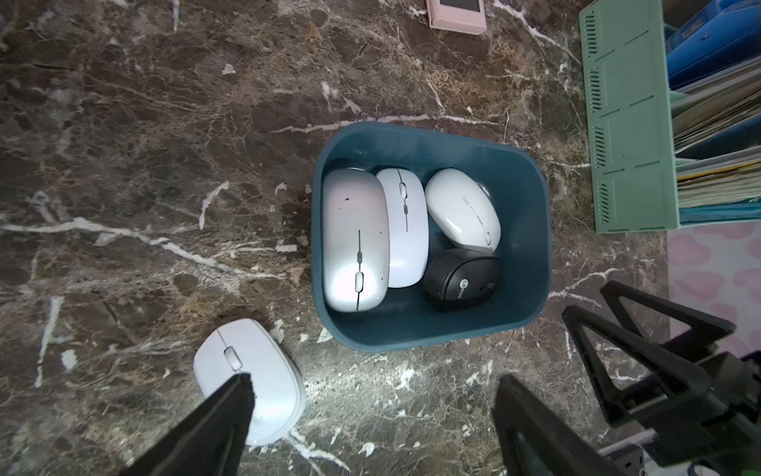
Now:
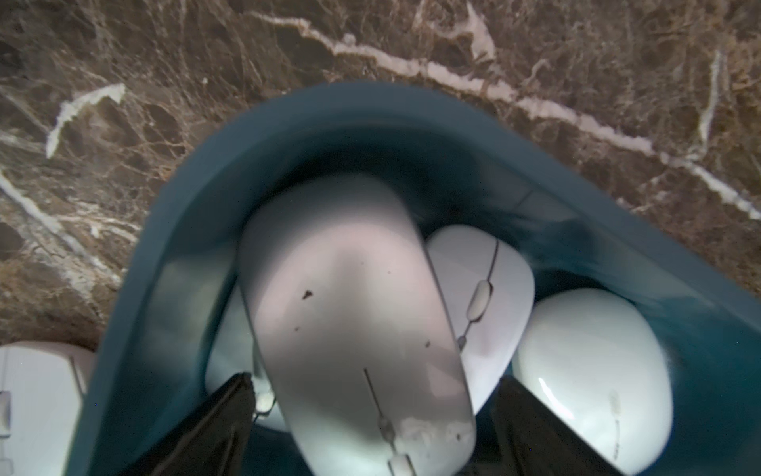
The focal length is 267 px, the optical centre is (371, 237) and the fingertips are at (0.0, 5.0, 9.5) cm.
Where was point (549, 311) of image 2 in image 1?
[430, 187]
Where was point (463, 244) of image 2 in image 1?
[386, 174]
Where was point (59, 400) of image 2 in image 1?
[256, 337]
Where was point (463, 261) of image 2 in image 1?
[390, 179]
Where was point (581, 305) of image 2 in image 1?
[438, 178]
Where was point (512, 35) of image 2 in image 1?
[363, 101]
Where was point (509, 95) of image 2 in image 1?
[373, 119]
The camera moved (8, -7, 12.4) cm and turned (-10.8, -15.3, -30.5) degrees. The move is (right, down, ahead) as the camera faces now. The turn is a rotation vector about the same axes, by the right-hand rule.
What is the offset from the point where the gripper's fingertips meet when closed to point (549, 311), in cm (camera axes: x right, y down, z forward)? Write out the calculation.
Match in image 1: (430, 187)
Lens distortion: small
With the camera's turn undone = (430, 187) rotated by (10.8, 15.3, 30.5) degrees = (549, 190)
Shift in y = 190 − 311 = -121 px
Pixels from centre = 190 − 237 = -47 px
Depth = (focal length × move down − pixels from centre × move ahead) / shift = (267 × (-7) − (-47) × 12.4) / (-121) = (-1869 − (-582.8)) / (-121) = -1286.2 / (-121) = 10.6 cm
Right of the camera ≈ 7.0 cm
Down from the camera ≈ 2.8 cm
Offset = (right, down, depth) − fingertips = (7.0, 2.8, 10.6) − (0.0, 5.0, 9.5) = (7.0, -2.2, 1.1) cm
Is that point where the fingertips would close? no
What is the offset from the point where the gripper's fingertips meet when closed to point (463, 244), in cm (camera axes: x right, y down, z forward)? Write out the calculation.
Match in image 1: (386, 174)
Lens distortion: small, but non-square pixels can throw off triangulation
Depth ≈ 10.2 cm
Right of the camera = (x − centre x) × depth / focal length = (463 − 371) × 10.2 / 267 = 3.5 cm
Down from the camera = (y − centre y) × depth / focal length = (244 − 237) × 10.2 / 267 = 0.3 cm
Offset = (right, down, depth) − fingertips = (3.5, 0.3, 10.2) − (0.0, 5.0, 9.5) = (3.5, -4.7, 0.7) cm
Is that point where the fingertips would close? no
